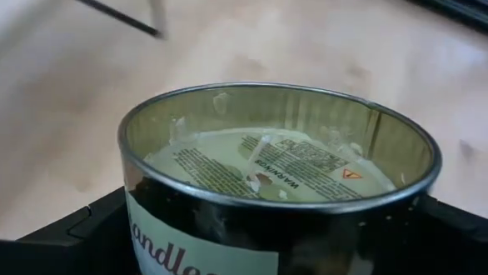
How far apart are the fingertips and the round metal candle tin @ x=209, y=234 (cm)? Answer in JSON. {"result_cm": 5.5}
